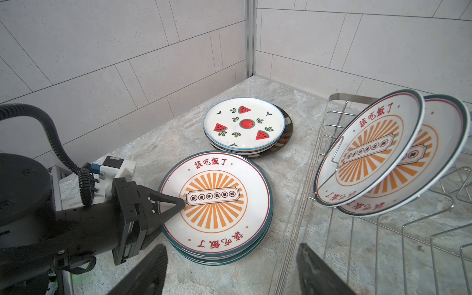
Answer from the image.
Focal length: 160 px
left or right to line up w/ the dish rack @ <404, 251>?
right
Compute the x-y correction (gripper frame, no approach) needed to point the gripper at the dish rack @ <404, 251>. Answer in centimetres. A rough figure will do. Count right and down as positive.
[27, 14]
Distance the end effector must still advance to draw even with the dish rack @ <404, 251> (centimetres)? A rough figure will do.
10
